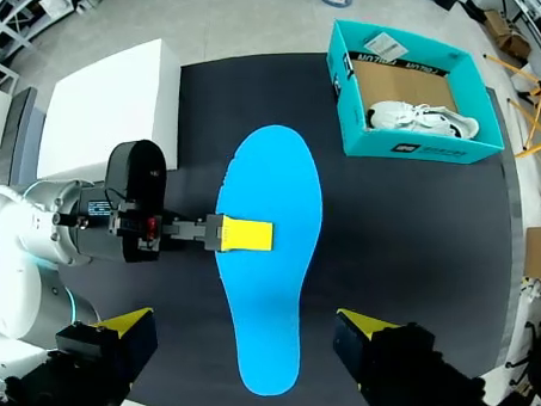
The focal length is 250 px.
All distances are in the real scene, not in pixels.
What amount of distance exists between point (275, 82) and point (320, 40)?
4.118 feet

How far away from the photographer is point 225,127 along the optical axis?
0.574 metres

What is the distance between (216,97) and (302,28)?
1.384m

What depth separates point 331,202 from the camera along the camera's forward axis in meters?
0.545

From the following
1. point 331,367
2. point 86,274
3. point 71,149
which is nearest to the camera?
point 71,149

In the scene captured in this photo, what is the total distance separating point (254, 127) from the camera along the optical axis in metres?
0.571

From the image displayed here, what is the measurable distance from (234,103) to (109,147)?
312 millimetres

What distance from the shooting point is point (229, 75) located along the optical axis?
0.591 meters

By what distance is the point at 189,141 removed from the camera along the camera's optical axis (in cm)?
57.3

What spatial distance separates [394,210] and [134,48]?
0.732 m

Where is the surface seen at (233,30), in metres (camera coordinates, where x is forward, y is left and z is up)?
(1.488, 0.230, 1.253)

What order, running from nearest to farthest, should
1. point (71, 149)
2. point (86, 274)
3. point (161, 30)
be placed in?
point (71, 149) → point (86, 274) → point (161, 30)

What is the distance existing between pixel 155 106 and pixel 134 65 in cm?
15.4

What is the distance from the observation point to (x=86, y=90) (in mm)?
457

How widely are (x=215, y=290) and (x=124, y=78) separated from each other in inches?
21.10

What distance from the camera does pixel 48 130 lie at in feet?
1.480

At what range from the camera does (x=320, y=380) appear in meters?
0.491

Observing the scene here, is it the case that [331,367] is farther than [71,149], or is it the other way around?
[331,367]

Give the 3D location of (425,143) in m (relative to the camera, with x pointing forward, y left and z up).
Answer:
(0.441, -0.324, 0.127)

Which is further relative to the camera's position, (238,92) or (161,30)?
(161,30)

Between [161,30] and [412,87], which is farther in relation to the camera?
[161,30]

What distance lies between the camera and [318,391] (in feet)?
1.596

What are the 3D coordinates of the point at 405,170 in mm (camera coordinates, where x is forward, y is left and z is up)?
(549, -331, 85)
